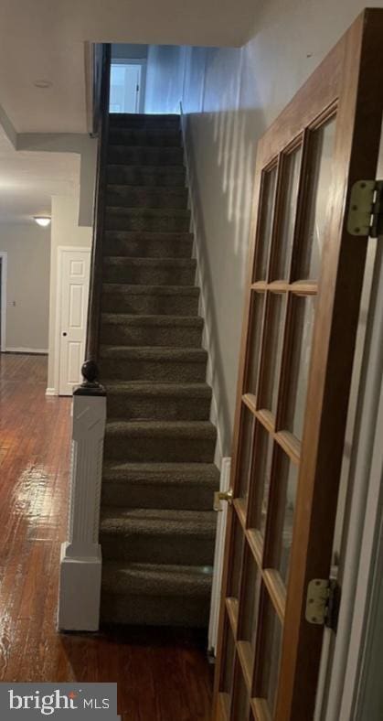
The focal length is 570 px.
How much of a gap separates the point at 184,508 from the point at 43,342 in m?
8.33

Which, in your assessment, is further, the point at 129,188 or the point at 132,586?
the point at 129,188

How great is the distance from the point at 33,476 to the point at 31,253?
6828 millimetres

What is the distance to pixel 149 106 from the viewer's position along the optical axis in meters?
7.69

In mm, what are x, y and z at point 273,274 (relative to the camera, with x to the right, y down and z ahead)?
(207, -217, 1431)

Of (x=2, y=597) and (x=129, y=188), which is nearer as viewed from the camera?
(x=2, y=597)

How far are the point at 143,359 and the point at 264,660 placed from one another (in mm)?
2348

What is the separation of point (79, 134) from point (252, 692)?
4162 millimetres

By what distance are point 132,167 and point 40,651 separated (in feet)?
12.8

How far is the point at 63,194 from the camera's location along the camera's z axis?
6.64 meters

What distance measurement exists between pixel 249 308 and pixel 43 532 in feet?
8.13

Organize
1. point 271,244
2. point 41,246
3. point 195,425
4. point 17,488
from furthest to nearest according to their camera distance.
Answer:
point 41,246 → point 17,488 → point 195,425 → point 271,244

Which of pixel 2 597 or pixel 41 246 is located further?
pixel 41 246

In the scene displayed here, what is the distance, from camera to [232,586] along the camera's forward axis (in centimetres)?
174

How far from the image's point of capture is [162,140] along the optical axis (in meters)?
5.49

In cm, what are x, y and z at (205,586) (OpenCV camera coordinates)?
(6, 106, 267)

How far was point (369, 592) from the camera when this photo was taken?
0.90 meters

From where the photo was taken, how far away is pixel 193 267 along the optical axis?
4172mm

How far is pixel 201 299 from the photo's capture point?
152 inches

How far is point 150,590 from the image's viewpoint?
266 cm

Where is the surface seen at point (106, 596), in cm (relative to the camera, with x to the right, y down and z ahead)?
(-40, 110, 267)

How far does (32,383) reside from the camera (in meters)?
8.05

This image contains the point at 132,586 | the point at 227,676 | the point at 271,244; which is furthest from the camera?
the point at 132,586
